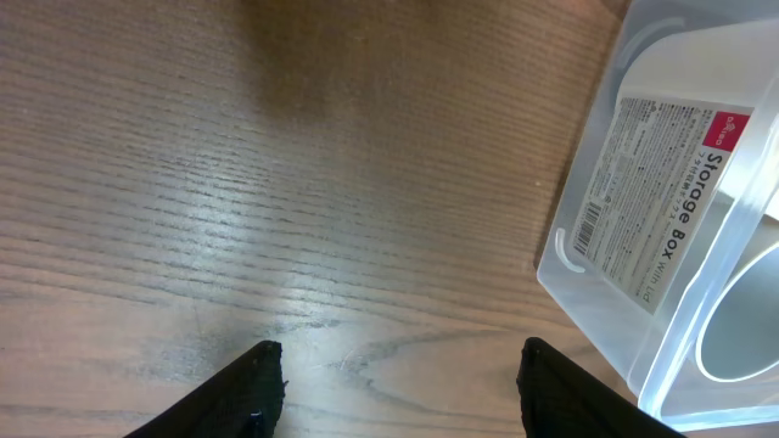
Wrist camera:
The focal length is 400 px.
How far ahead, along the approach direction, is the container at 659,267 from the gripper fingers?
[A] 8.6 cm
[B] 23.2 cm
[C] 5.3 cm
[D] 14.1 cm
C
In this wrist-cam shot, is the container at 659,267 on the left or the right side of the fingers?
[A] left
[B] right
B
